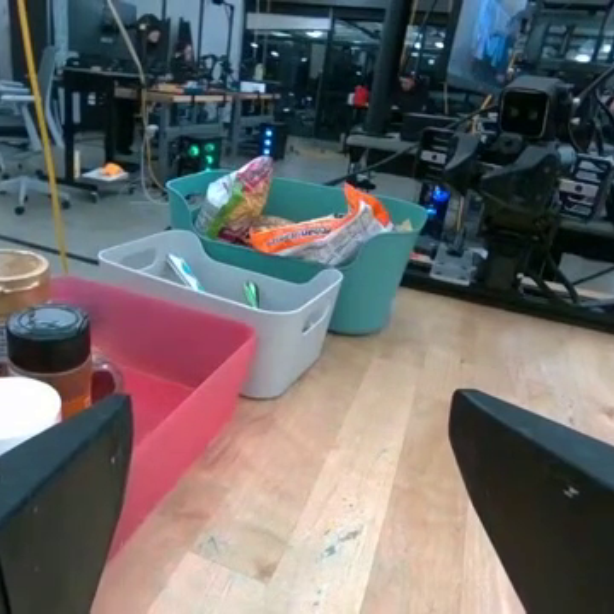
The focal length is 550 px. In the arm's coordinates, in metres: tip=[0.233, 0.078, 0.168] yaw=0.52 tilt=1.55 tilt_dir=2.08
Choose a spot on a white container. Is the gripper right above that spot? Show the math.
White container: at (290, 318)
Going straight down, the gripper lands: below the image
Offset right in the image ≈ 0.039 m
Offset up in the image ≈ 0.283 m
Image right, in the arm's axes = (cos(yaw), sin(yaw)) = (cos(0.52), sin(0.52)) = (0.868, 0.497)
Image up, in the arm's axes = (-sin(yaw), cos(yaw)) = (-0.497, 0.868)
Move = offset right · image right + offset up · image up = 0.039 · (0.868, 0.497) + 0.283 · (-0.497, 0.868) = (-0.107, 0.265) m
Goal = tip + move = (0.233, 0.078) + (-0.107, 0.265) = (0.126, 0.343) m
Distance to move = √((-0.107)² + 0.265²) = 0.286 m
Lined up (within 0.02 m)? 0.286 ≥ 0.02, so no
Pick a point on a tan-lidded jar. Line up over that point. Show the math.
Tan-lidded jar: at (2, 275)
Going straight down, the gripper lands: below the image
Offset right in the image ≈ -0.147 m
Offset up in the image ≈ 0.224 m
Image right, in the arm's axes = (cos(yaw), sin(yaw)) = (cos(0.52), sin(0.52)) = (0.868, 0.497)
Image up, in the arm's axes = (-sin(yaw), cos(yaw)) = (-0.497, 0.868)
Move = offset right · image right + offset up · image up = -0.147 · (0.868, 0.497) + 0.224 · (-0.497, 0.868) = (-0.239, 0.121) m
Goal = tip + move = (0.233, 0.078) + (-0.239, 0.121) = (-0.006, 0.199) m
Distance to move = √((-0.239)² + 0.121²) = 0.268 m
Lined up to begin with (within 0.02 m)? 0.268 ≥ 0.02, so no
